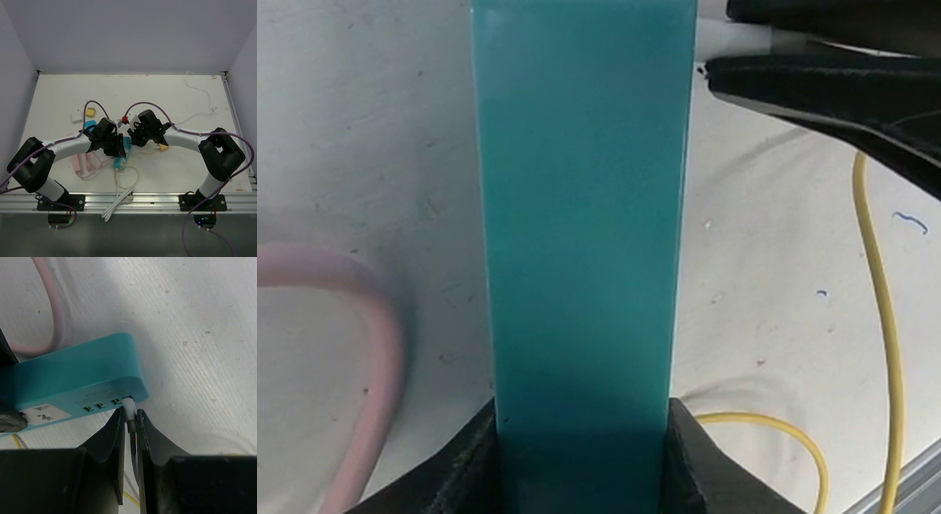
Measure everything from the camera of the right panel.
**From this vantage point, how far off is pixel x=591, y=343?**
About 4.2 inches.

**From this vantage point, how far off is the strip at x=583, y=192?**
About 3.8 inches.

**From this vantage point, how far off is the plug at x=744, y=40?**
About 4.6 inches.

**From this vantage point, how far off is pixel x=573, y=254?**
About 4.0 inches.

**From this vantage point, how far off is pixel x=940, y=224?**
About 9.2 inches.

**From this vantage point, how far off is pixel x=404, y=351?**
About 5.8 inches.

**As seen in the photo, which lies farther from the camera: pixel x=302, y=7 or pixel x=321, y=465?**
Pixel x=321, y=465.

